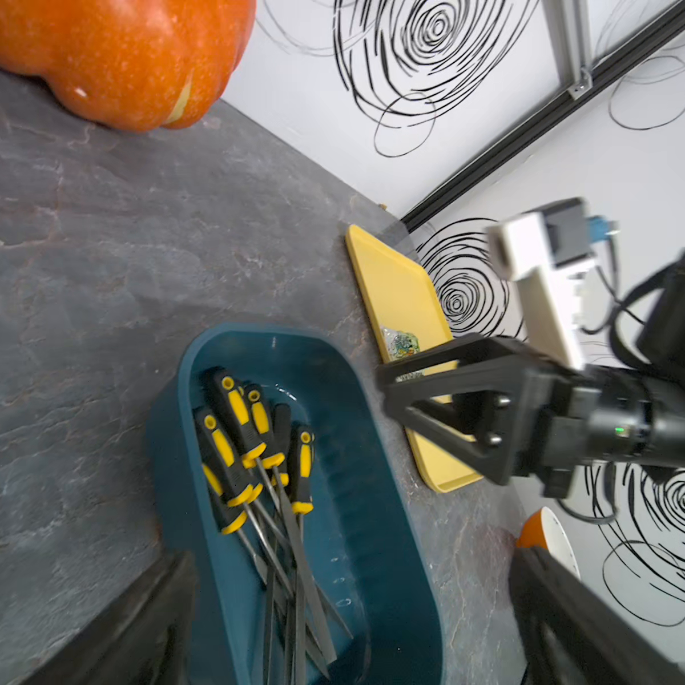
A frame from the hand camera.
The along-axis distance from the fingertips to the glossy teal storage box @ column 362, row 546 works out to 14.3 centimetres.
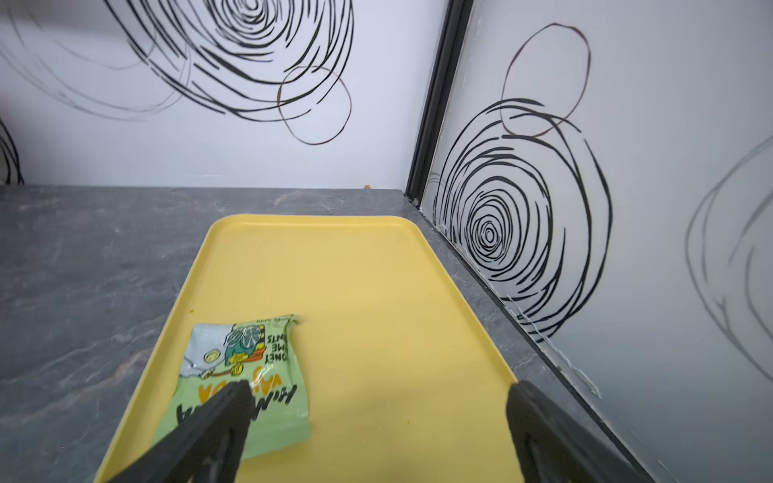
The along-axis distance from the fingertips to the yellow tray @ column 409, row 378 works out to 8.6 centimetres.
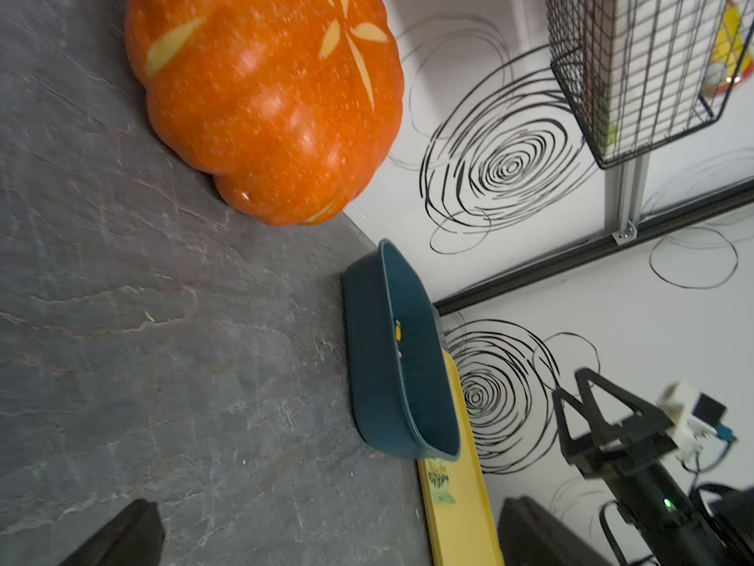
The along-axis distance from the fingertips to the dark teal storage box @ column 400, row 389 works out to 21.7 centimetres.
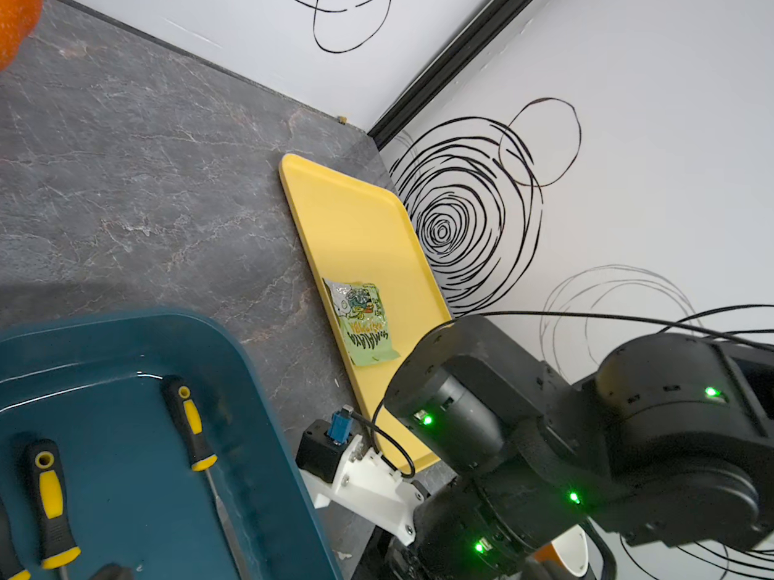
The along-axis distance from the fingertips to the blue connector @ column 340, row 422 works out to 16.5 centimetres.
